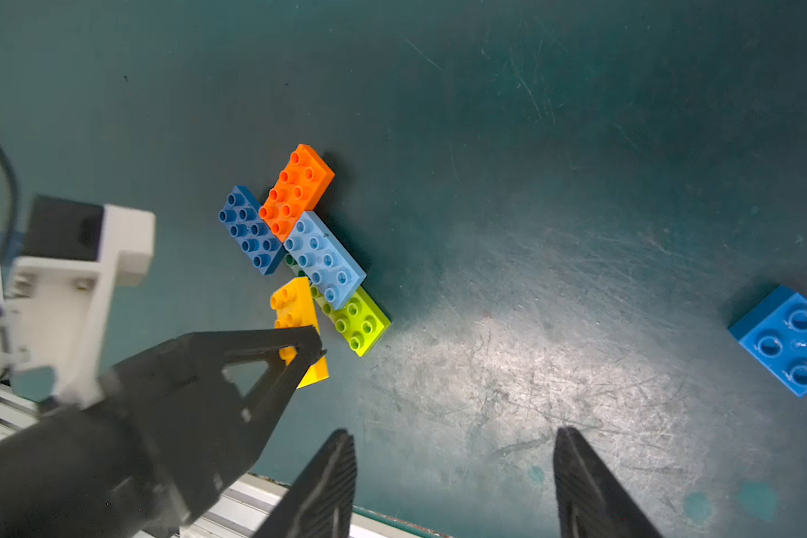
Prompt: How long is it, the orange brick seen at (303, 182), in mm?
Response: 65 millimetres, roughly.

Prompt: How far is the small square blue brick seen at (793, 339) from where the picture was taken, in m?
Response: That's 0.170 metres.

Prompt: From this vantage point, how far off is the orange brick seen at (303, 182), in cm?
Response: I'd estimate 27.6 centimetres.

